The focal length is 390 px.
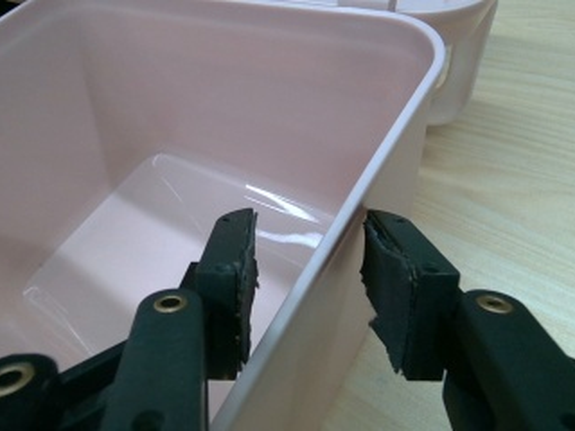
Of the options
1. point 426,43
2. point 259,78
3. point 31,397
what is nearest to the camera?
point 31,397

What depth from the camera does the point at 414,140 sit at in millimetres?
127

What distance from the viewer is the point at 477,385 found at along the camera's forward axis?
2.45 inches

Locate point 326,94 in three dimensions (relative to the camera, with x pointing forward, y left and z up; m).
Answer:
(0.191, -0.019, 0.059)

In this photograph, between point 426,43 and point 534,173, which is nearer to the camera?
point 426,43

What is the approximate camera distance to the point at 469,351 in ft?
0.209

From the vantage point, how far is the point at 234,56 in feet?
0.667

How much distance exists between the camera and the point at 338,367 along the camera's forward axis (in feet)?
0.523

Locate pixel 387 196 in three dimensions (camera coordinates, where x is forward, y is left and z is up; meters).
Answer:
(0.120, -0.030, 0.006)

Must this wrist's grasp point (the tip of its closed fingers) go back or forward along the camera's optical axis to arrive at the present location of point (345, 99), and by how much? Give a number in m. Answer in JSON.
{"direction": "forward", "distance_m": 0.074}

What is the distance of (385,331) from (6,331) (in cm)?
23.3

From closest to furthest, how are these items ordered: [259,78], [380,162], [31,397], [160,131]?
[31,397], [380,162], [259,78], [160,131]

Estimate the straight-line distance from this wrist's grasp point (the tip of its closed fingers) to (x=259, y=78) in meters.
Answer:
0.123

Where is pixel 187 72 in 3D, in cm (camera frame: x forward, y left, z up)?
(22.9, 5.9, 8.5)

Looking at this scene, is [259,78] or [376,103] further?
[259,78]

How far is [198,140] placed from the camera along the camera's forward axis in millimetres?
268

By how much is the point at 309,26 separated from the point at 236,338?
0.146m

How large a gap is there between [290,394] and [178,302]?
3.9 centimetres

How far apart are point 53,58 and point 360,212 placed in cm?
21.7

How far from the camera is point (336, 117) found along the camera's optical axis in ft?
0.645

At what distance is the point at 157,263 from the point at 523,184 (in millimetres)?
224

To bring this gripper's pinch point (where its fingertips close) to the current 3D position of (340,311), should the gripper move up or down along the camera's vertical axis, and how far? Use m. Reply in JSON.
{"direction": "down", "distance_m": 0.021}

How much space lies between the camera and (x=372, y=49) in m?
0.164

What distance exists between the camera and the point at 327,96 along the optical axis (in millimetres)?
192

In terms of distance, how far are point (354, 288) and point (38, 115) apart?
0.209 meters

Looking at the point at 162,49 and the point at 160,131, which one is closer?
the point at 162,49

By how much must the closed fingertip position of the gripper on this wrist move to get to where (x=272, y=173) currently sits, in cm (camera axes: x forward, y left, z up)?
(13.7, 1.5, 3.3)
